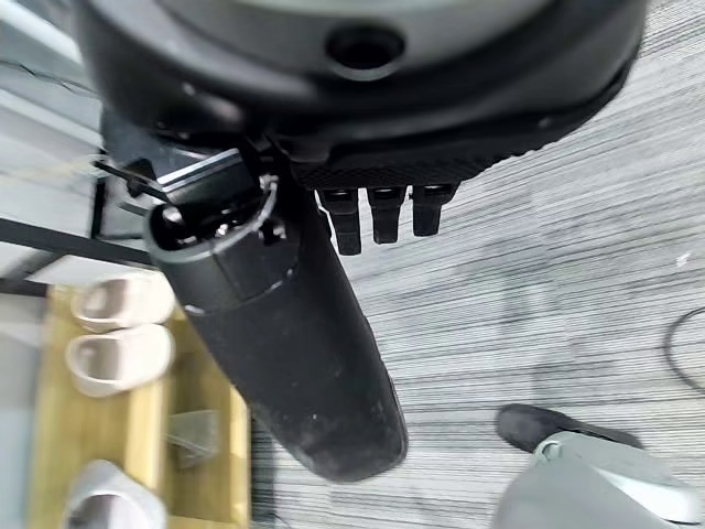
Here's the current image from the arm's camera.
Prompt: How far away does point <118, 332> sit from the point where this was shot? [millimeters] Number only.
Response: 554

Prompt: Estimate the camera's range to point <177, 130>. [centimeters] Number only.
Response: 5.4

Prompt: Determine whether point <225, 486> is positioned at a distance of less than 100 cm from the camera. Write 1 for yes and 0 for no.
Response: 1

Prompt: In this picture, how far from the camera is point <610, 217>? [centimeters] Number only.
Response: 53.5

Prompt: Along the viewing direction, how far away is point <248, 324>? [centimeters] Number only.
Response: 7.2

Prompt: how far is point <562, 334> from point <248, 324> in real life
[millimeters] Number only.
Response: 598

